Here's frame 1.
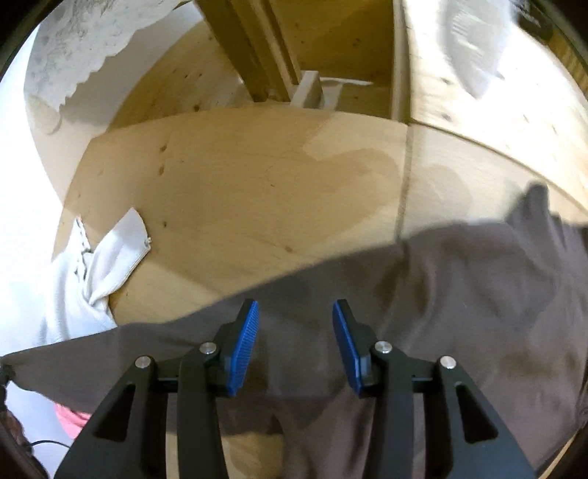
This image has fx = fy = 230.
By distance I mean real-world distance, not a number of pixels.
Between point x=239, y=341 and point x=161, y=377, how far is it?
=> 0.035 m
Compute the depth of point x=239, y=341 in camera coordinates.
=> 0.083 m
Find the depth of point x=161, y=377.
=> 0.062 m
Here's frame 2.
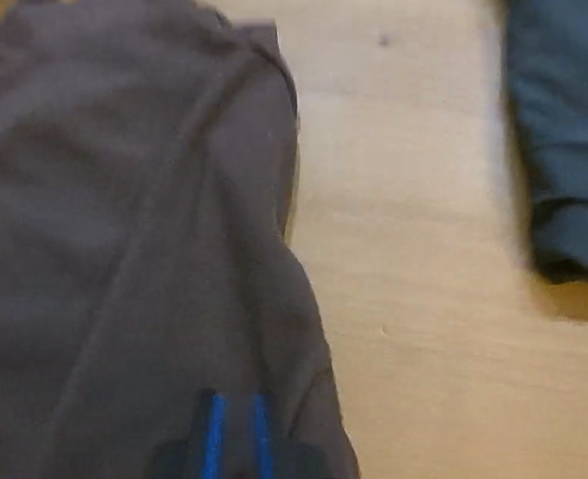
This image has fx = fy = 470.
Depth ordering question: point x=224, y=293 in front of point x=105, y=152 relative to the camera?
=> yes
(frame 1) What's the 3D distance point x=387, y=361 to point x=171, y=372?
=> 0.076 m
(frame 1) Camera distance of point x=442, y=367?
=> 0.060 m
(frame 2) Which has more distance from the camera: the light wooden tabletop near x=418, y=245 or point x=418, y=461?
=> the light wooden tabletop near x=418, y=245
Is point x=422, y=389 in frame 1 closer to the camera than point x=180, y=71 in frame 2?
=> yes
